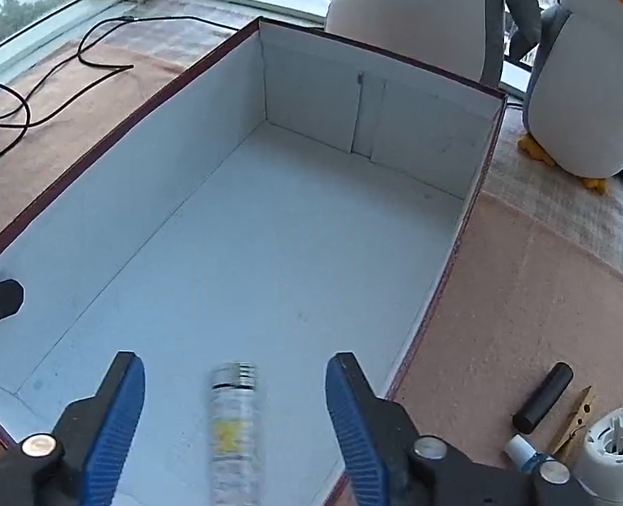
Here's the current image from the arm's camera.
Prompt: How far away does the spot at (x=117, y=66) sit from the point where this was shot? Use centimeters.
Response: I'd say 43.5 centimeters.

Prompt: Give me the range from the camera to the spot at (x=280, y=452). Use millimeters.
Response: Approximately 221 millimeters.

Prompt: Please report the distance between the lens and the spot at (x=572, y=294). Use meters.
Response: Somewhere near 0.294 meters.

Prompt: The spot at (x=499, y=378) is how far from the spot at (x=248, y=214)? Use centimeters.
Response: Just about 20.8 centimeters.

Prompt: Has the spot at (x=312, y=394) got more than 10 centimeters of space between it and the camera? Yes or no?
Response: Yes

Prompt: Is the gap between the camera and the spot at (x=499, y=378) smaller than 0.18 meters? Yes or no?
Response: No

